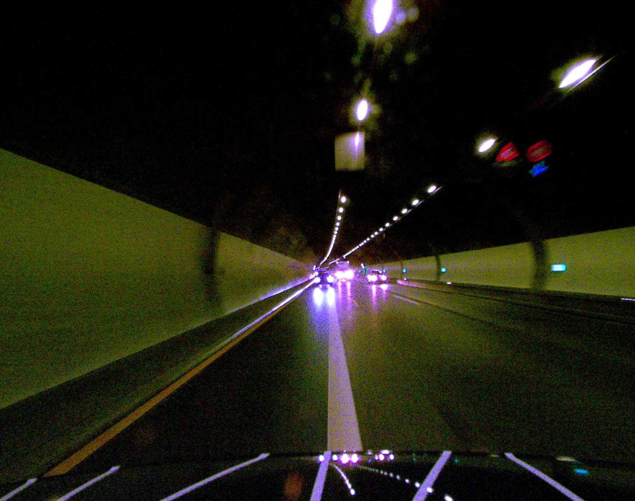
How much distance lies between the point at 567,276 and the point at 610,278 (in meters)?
3.01

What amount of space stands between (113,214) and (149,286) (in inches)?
74.0

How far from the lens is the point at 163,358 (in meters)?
6.73

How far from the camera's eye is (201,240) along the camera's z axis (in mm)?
10997

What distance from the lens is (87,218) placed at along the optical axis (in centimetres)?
590

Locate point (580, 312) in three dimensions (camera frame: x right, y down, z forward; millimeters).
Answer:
(7734, 1816, 10059)

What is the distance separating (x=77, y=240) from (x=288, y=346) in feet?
14.8

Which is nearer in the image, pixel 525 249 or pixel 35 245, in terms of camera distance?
pixel 35 245

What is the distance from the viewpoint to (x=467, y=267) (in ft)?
107

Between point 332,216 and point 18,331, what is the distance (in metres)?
33.6

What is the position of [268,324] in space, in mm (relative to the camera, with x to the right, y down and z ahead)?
(-1576, 2417, 11407)

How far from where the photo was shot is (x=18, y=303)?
4.57 meters

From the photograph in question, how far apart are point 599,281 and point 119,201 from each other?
19.7 metres

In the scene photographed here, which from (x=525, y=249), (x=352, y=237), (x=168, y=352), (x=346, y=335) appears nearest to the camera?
(x=168, y=352)

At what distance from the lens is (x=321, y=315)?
13.2 m

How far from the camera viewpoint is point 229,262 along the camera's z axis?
1411 centimetres

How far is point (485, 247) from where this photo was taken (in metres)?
28.3

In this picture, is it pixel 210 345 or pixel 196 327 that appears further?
pixel 196 327

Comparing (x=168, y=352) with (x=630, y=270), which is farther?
(x=630, y=270)

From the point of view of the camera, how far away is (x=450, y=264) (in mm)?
37205

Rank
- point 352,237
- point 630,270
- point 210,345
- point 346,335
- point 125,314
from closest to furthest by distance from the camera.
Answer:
1. point 125,314
2. point 210,345
3. point 346,335
4. point 630,270
5. point 352,237

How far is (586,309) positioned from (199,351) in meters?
10.6

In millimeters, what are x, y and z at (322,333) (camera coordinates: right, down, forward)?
(134, 2249, 9329)
